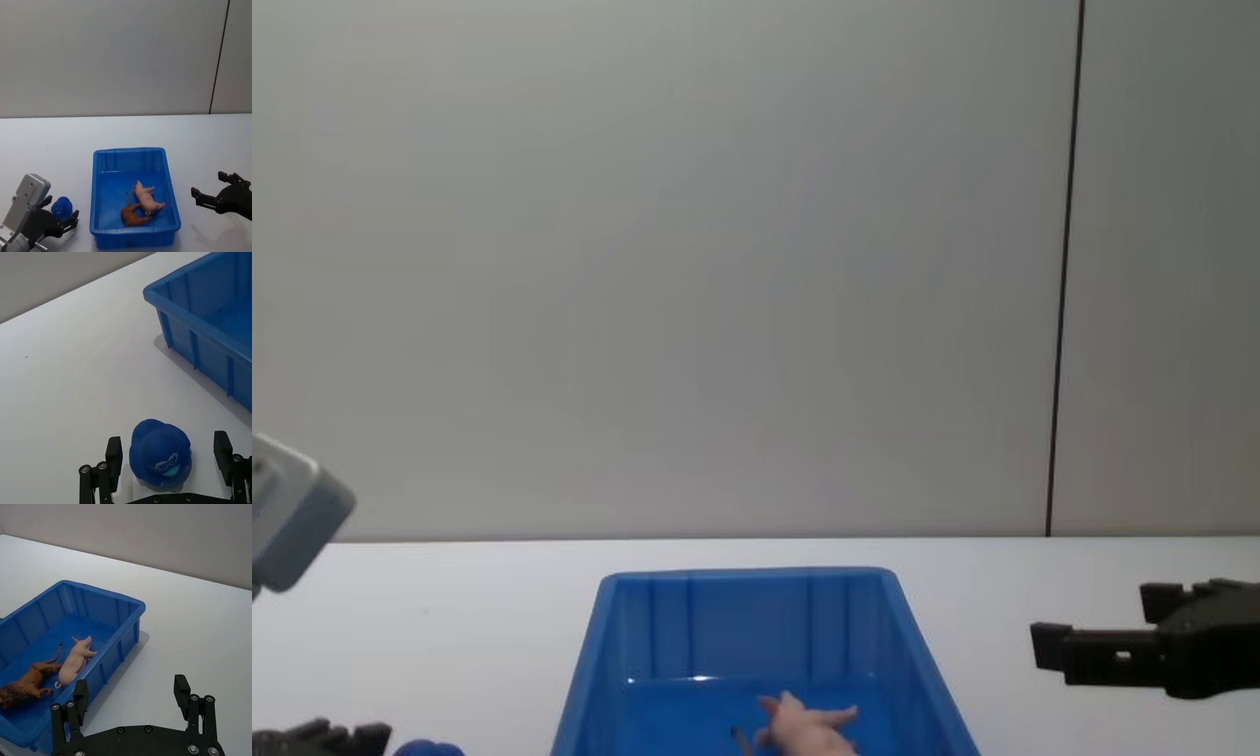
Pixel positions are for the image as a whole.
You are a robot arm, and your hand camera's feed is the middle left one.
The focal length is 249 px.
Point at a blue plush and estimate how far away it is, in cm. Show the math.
Position in the image: (159, 455)
Endpoints: (129, 454), (191, 454)
Size in the image = 191 − 129 = 62 px
Real size ≈ 4.2 cm
Depth = focal length × real size / size in the image = 249 × 4.2 / 62 = 16.9 cm
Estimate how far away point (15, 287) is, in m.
0.398
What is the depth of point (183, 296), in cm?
25.8
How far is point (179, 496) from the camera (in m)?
0.121
